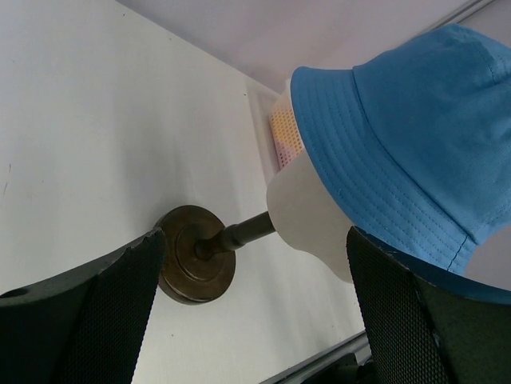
Prompt: Measuring x from the photo's centre, increasing to the left, is the brim's horizontal error negative or positive?
Response: negative

Prompt: Sharing only one half of the picture, left or right, which half would mostly leave out the light blue hat?
Response: left

Prompt: The light blue hat would vanish from the frame earliest under a pan in which direction, left or right?
Response: left

